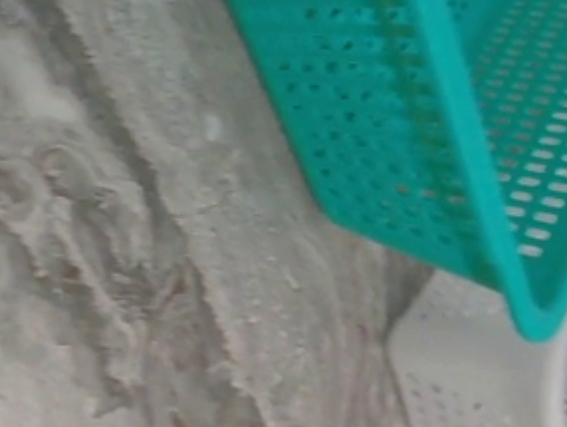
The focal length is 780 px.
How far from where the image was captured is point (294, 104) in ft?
1.03

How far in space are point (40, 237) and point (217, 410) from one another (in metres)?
0.11

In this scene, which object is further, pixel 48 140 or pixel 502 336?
pixel 502 336

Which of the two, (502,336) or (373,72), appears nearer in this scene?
(373,72)

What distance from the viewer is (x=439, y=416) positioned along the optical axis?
39.5 centimetres

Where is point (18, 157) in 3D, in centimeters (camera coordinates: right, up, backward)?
(-8.1, 1.7, -23.5)

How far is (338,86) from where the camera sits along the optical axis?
0.28 m

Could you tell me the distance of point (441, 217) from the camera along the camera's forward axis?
29.2 centimetres

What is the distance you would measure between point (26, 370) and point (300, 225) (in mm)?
149

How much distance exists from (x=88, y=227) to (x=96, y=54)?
57 mm

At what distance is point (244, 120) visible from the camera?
0.32 m

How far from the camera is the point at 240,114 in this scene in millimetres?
315

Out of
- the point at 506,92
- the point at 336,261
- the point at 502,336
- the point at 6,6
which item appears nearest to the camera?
the point at 6,6

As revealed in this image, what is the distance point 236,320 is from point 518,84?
0.21 meters

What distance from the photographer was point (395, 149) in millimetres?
284

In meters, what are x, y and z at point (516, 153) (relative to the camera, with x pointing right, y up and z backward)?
(0.111, 0.028, -0.380)

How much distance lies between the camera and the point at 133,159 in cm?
27.2
